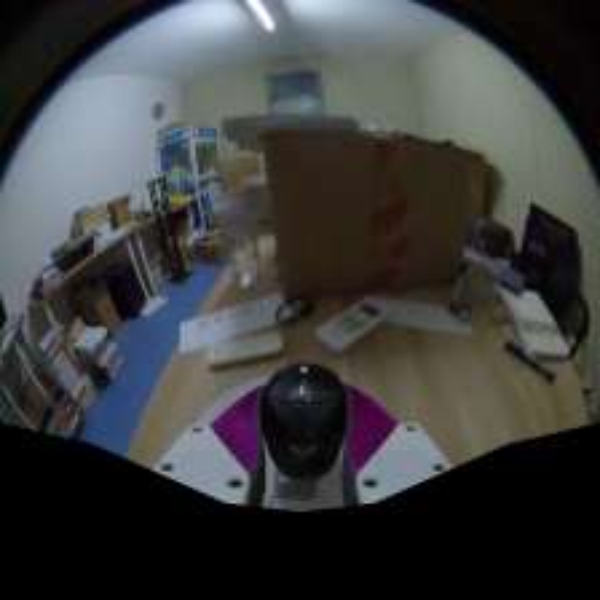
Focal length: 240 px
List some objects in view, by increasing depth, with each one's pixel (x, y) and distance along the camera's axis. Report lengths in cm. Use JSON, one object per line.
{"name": "white remote control", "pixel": [263, 344], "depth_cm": 35.3}
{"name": "cardboard box", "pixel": [354, 212], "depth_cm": 37.0}
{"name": "white remote control", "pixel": [360, 320], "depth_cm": 37.2}
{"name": "white paper sheet", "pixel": [427, 317], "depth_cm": 38.6}
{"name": "white paper sheet", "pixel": [250, 317], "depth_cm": 43.5}
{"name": "glass cup", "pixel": [245, 255], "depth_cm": 50.8}
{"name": "cardboard box", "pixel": [119, 210], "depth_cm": 167.6}
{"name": "cardboard box", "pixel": [210, 250], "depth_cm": 253.7}
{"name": "cardboard box", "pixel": [234, 172], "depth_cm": 265.1}

